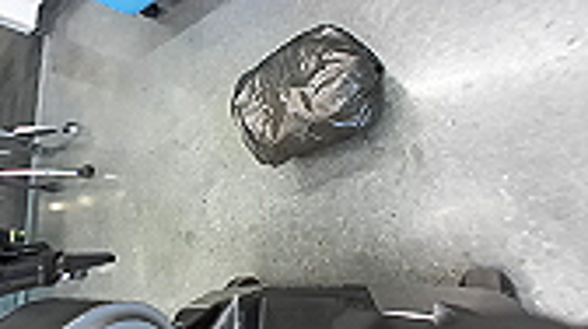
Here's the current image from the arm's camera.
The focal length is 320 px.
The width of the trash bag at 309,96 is 31.9 centimeters.
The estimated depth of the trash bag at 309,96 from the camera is 63.7 centimeters.
